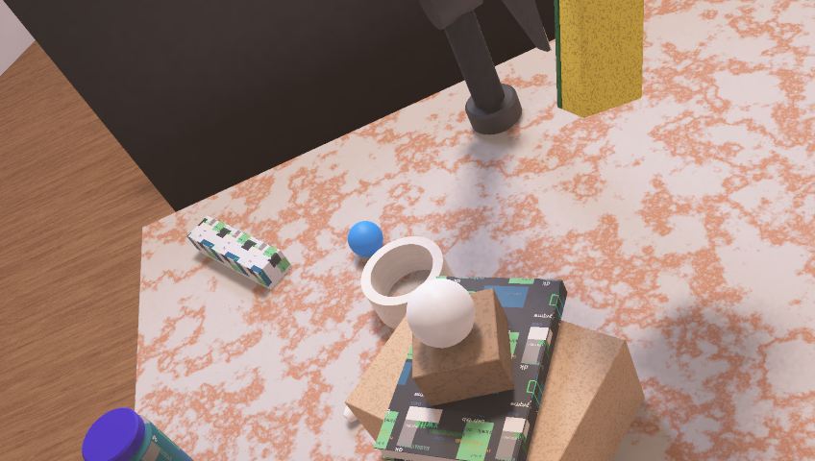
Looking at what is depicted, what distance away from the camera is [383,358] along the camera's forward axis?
2.664ft

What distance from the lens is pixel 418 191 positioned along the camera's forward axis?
1105mm

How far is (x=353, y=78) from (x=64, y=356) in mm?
1477

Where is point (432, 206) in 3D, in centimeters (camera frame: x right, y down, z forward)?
(3.2, -3.1, 107.6)

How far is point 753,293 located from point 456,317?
0.34 m

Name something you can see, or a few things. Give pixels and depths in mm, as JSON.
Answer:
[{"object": "box", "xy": [240, 252], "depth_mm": 1100}]

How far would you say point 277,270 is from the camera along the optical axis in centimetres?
108.0

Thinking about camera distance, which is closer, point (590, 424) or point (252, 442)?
point (590, 424)

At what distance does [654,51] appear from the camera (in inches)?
44.04

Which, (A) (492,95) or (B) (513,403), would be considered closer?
(B) (513,403)

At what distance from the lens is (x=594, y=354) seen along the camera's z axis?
0.73 meters

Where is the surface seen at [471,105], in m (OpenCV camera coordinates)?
(0.085, -0.167, 1.129)

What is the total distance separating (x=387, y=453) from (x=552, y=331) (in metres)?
0.18

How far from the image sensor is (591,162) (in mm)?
1023

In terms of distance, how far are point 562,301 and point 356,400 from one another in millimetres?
213

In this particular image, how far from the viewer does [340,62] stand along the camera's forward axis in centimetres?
135.8

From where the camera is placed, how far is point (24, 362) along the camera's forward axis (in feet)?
8.03

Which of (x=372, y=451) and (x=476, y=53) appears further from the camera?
(x=476, y=53)
